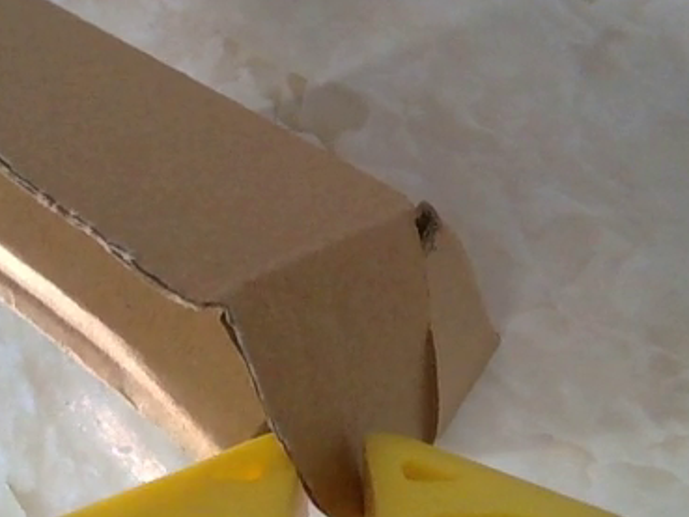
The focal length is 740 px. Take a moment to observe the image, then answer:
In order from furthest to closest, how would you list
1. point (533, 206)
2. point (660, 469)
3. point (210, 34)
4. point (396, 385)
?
point (210, 34), point (533, 206), point (660, 469), point (396, 385)

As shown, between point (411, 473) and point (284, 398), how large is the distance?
0.016 meters

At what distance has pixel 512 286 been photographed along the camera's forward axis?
255mm

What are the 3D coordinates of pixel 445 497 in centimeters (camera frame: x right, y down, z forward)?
(1.0, 2.4, 7.5)

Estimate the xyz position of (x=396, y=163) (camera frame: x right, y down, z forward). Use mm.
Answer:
(20, -36, 275)

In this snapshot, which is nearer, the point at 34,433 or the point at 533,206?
the point at 533,206

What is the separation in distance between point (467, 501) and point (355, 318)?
2.8 centimetres

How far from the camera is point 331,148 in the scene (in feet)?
0.930

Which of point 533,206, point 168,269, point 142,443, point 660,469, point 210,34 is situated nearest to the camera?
point 168,269

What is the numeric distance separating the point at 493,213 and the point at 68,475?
190mm

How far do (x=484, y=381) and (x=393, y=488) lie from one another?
18.1 centimetres

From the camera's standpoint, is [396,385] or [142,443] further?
[142,443]

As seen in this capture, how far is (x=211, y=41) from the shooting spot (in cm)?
30.8

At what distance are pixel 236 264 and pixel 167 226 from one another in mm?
12

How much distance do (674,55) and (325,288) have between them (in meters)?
0.217

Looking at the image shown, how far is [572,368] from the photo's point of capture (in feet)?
0.806

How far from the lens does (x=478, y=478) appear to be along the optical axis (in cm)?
7.9

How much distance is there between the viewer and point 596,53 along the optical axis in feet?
0.859

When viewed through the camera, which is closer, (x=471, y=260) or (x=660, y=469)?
(x=660, y=469)

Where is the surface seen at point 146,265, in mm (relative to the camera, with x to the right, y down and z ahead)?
(-21, 1, 80)

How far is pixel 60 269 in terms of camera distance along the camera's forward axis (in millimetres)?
128

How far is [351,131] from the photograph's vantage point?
0.283 m

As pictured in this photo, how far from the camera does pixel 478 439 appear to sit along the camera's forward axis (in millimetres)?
250
